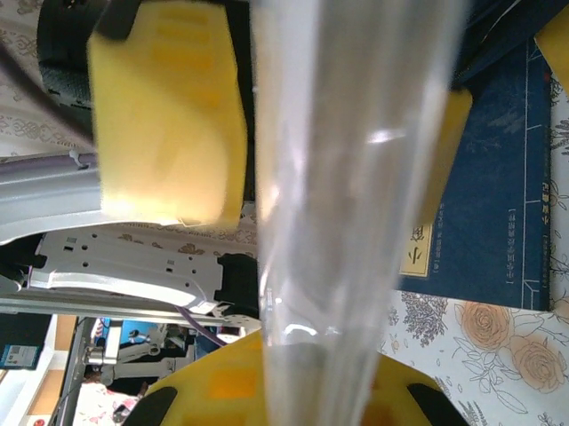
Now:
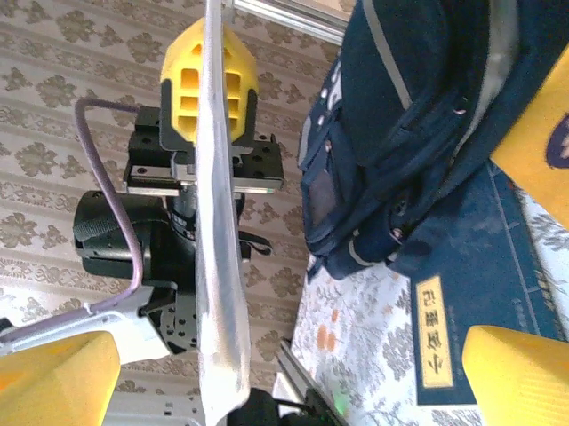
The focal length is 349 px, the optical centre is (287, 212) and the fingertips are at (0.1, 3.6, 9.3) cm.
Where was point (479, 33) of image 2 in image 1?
out of view
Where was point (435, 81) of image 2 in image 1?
out of view
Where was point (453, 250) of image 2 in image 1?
[460, 145]
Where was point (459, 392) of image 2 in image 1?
[431, 283]
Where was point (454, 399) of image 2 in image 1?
[426, 289]
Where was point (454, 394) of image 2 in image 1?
[426, 284]
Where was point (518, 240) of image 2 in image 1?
[534, 144]
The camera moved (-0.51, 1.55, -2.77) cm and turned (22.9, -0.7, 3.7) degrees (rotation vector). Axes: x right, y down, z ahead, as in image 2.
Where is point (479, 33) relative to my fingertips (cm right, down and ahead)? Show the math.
Same point in image 1: out of view, so can't triangulate
Estimated depth: about 24.6 cm
Right of the camera: about 13.8 cm
Down from the camera: about -12.9 cm
From the fingertips = (right, down, depth) - fingertips = (13.8, -12.9, 24.6) - (0.1, 3.6, 9.3) = (13.7, -16.5, 15.3) cm
Between the fingers? no
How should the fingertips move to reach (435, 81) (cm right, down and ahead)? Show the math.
Same point in image 1: out of view, so can't triangulate
Estimated depth: about 27.6 cm
Right of the camera: about 11.9 cm
Down from the camera: about -10.6 cm
From the fingertips = (right, down, depth) - fingertips = (11.9, -10.6, 27.6) - (0.1, 3.6, 9.3) = (11.8, -14.2, 18.3) cm
Between the fingers? no
